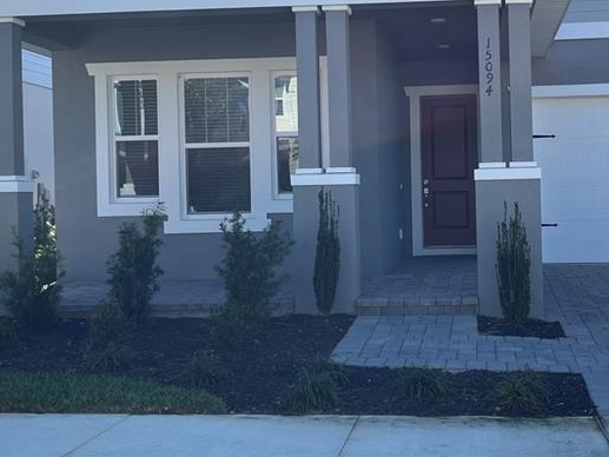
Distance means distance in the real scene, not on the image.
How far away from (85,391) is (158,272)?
2.41 m

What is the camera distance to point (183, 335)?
8.30 meters

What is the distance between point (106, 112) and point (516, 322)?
625 centimetres

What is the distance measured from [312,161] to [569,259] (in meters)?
5.36

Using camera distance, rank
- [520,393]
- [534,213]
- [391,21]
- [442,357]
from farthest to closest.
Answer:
[391,21] → [534,213] → [442,357] → [520,393]

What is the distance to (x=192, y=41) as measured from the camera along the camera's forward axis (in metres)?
11.1

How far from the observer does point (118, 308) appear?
7790 mm

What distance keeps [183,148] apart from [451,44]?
166 inches

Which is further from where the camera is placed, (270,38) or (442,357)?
(270,38)

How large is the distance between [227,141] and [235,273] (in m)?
3.53

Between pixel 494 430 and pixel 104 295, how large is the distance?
5.96 metres

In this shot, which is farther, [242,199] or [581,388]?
[242,199]

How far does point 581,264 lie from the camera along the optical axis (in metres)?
12.2

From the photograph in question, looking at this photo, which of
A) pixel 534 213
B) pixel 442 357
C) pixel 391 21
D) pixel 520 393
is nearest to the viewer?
pixel 520 393

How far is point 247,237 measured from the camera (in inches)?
317

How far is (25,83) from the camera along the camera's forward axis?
17.5m

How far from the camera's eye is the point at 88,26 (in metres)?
11.1

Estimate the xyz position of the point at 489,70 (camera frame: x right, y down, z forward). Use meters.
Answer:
(1.91, -1.64, 8.34)

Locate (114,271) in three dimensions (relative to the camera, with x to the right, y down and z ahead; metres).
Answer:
(-1.88, 0.42, 8.64)

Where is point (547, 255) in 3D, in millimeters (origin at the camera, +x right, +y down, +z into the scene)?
(3702, 408, 12377)

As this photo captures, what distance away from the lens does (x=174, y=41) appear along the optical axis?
11124 millimetres

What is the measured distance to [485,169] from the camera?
27.6 feet

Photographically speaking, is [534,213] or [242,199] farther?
[242,199]
